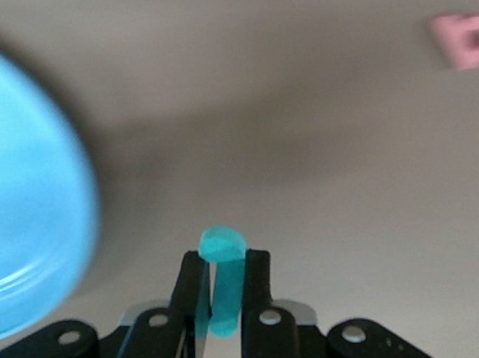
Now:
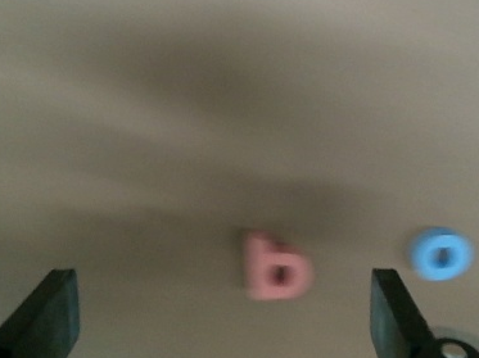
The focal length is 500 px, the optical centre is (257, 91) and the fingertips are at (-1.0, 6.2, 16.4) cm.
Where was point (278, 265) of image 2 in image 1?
[470, 31]
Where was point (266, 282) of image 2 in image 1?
[468, 50]
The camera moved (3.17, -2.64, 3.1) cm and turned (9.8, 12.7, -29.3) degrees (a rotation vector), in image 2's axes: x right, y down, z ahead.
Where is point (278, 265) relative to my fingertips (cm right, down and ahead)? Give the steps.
In image 1: (470, 31)
Lens distortion: small
With the camera's turn undone = (470, 31) rotated by (-9.8, -12.7, 29.3) degrees = (335, 193)
Parallax in y = 193 - 265 = -72 px
Pixels from centre = 193 - 91 = 102 px
Depth = (focal length * move down - pixels from centre * move ahead) / parallax = (500 * (-2.64) - 102 * 3.1) / (-72) = (-1320 - 316.2) / (-72) = -1636.2 / (-72) = 22.7 cm
Right of the camera = (x - centre x) * depth / focal length = (278 - 257) * 22.7 / 500 = 1.0 cm
Down from the camera = (y - centre y) * depth / focal length = (265 - 91) * 22.7 / 500 = 7.9 cm
Offset = (right, down, depth) - fingertips = (1.0, 7.9, 22.7) - (-1.0, 6.2, 16.4) = (2.0, 1.7, 6.3) cm
Between the fingers? no
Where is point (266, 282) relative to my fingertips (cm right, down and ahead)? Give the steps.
In image 1: (468, 50)
Lens distortion: small
With the camera's turn undone = (468, 50) rotated by (-9.8, -12.7, 29.3) degrees = (326, 209)
Parallax in y = 209 - 282 = -73 px
Pixels from centre = 209 - 91 = 118 px
Depth = (focal length * move down - pixels from centre * move ahead) / parallax = (500 * (-2.64) - 118 * 3.1) / (-73) = (-1320 - 365.8) / (-73) = -1685.8 / (-73) = 23.1 cm
Right of the camera = (x - centre x) * depth / focal length = (266 - 257) * 23.1 / 500 = 0.4 cm
Down from the camera = (y - centre y) * depth / focal length = (282 - 91) * 23.1 / 500 = 8.8 cm
Offset = (right, down, depth) - fingertips = (0.4, 8.8, 23.1) - (-1.0, 6.2, 16.4) = (1.4, 2.6, 6.7) cm
Between the fingers? no
